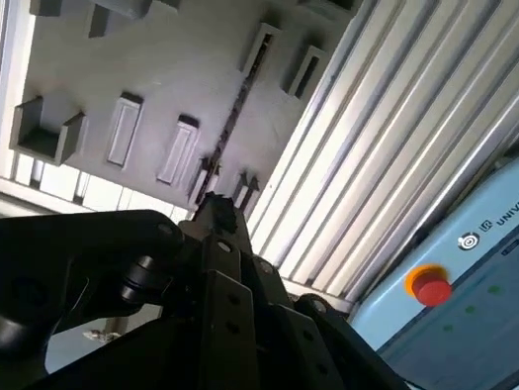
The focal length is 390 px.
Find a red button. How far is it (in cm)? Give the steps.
Pixel: (431, 289)
Edges: (421, 273), (441, 303)
Apparent span = sqrt((441 - 421)^2 + (303 - 273)^2) = 36 px
Real span: about 3.0 cm
Distance from the camera = focal length * real span / apparent span = 390 * 3.0 / 36 = 32.5 cm
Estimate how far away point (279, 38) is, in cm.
26.1
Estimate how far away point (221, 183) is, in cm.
33.3
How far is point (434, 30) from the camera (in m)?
0.28
